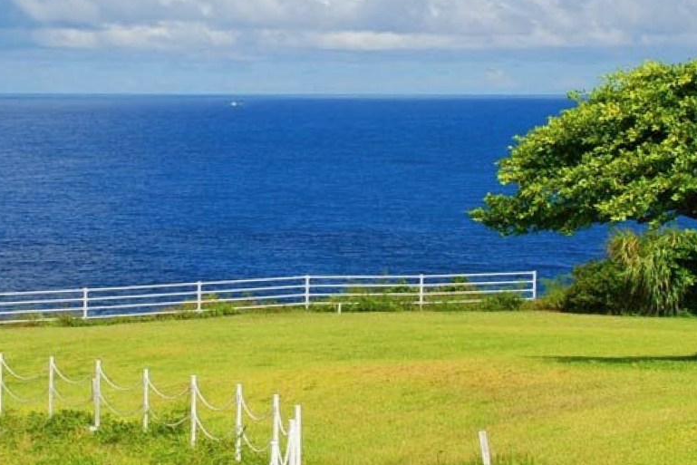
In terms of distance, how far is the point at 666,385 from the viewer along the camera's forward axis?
22171 mm

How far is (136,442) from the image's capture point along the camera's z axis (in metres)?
22.3

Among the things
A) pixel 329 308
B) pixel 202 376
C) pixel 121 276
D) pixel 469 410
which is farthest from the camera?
pixel 121 276

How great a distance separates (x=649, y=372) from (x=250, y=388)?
7.64 m

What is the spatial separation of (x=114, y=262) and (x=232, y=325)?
130 ft

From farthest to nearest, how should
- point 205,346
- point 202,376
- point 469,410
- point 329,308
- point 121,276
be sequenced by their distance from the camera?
point 121,276 → point 329,308 → point 205,346 → point 202,376 → point 469,410

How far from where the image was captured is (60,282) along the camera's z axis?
68871 mm

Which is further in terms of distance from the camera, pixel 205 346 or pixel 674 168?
pixel 205 346

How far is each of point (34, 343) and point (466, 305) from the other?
1465 cm

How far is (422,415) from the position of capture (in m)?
22.6

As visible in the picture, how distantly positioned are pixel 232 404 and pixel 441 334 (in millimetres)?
10587

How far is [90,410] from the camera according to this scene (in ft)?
84.8

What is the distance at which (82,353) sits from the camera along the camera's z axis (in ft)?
111

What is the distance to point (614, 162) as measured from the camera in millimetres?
24454

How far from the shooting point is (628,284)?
42.8 meters

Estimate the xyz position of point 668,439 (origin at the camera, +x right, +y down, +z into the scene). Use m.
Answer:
(3.98, 2.57, 17.74)

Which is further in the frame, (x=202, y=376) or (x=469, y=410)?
(x=202, y=376)

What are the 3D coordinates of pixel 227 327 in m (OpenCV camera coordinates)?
(-3.42, 2.68, 38.71)

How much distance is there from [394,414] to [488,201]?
5384mm

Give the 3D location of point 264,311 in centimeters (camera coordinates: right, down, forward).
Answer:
(-269, 250, 4378)

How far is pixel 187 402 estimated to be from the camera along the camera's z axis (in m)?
25.5

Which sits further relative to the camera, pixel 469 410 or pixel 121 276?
pixel 121 276

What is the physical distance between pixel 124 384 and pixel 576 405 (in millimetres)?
11382
